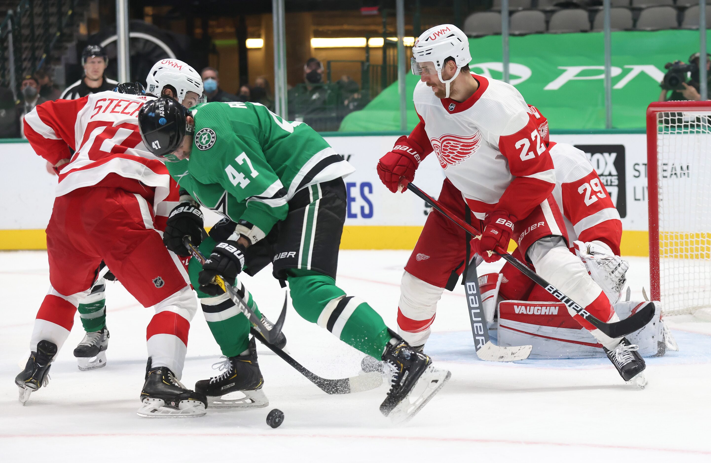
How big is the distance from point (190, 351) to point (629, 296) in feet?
6.14

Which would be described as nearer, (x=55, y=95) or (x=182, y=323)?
(x=182, y=323)

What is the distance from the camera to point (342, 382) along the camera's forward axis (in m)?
5.23

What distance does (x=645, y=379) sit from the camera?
5.40 metres

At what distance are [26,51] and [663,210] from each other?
7.94m

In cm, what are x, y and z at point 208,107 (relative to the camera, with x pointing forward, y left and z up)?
(465, 42, 36)

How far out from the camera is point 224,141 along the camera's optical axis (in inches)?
174

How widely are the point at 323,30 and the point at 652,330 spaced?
9.23 metres

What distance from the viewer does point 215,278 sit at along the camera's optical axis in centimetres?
462

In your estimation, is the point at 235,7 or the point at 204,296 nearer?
the point at 204,296

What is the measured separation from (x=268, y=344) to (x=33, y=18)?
37.3ft

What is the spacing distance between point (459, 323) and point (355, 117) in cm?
687

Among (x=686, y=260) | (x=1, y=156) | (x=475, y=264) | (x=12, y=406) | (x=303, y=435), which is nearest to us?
(x=303, y=435)

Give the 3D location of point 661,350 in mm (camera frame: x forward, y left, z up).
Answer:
(6246, -1180, -457)

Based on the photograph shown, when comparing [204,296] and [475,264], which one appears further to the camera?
[475,264]

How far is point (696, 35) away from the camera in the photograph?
13586 millimetres

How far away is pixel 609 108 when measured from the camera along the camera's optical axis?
520 inches

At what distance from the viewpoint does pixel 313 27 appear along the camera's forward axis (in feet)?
49.1

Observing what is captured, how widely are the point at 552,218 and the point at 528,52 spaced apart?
9259 mm

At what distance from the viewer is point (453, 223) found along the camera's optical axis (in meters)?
5.73

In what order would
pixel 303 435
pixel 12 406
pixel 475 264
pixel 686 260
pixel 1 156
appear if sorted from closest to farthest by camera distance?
pixel 303 435
pixel 12 406
pixel 475 264
pixel 686 260
pixel 1 156

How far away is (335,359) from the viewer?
644 centimetres

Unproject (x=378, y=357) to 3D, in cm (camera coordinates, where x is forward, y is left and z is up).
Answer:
(443, -6, -34)
